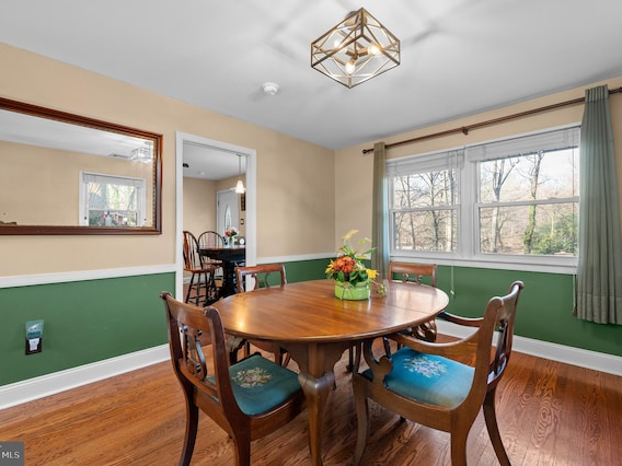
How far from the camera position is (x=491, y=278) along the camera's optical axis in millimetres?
3144

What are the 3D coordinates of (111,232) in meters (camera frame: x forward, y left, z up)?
(2.35, 1.65, 0.01)

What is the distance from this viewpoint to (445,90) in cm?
268

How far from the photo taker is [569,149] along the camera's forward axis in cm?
279

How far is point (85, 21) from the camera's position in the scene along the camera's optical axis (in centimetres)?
172

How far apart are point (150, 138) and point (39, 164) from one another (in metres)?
0.82

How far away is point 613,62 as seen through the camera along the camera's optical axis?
2.32 meters

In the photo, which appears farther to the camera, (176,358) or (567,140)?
(567,140)

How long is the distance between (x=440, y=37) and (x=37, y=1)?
240 cm

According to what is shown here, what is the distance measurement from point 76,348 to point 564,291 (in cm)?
412

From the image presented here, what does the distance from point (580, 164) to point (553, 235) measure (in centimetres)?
66

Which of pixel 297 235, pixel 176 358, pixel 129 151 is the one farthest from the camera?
pixel 297 235

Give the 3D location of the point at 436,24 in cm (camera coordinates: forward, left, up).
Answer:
(184, -76, 128)

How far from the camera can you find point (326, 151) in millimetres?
4373

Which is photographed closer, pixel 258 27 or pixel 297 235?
pixel 258 27

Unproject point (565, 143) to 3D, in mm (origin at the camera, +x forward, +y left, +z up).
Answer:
(2760, -2289, 807)

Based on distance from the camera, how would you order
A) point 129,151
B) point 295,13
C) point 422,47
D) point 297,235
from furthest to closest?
point 297,235, point 129,151, point 422,47, point 295,13

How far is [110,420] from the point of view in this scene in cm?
177

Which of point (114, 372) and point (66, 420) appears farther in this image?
point (114, 372)

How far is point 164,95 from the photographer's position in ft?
8.70

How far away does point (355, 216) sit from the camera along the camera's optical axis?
14.0 feet

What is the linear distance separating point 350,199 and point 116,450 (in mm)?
3613

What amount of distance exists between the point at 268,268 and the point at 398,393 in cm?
138
